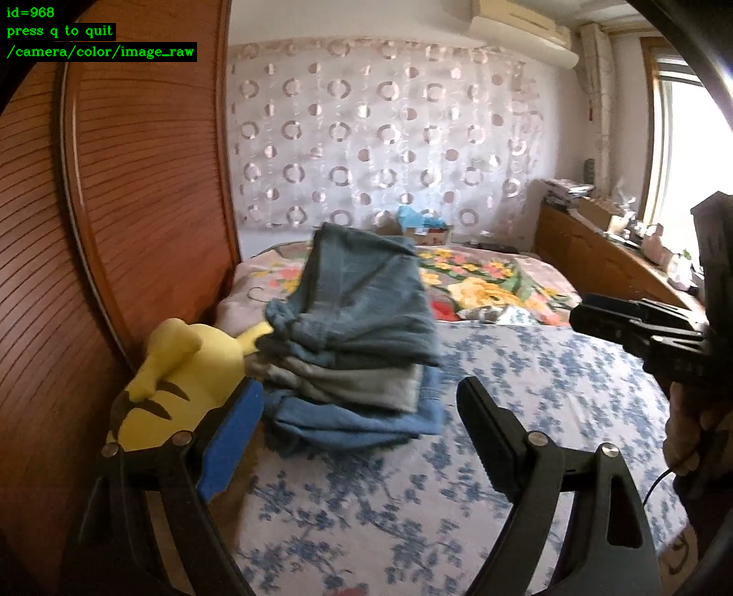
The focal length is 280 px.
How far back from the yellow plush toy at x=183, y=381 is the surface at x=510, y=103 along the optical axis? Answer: ~95.2 cm
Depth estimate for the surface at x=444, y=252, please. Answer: ~126.6 cm
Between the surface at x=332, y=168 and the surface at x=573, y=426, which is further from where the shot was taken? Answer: the surface at x=332, y=168
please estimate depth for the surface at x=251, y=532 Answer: ~17.9 cm
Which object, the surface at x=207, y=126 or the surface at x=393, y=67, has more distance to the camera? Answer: the surface at x=393, y=67
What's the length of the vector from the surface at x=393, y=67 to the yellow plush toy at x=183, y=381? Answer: ~195.6 cm
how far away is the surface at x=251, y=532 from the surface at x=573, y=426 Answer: ~37.8 cm
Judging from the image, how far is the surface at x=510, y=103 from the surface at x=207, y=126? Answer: ~185.3 cm
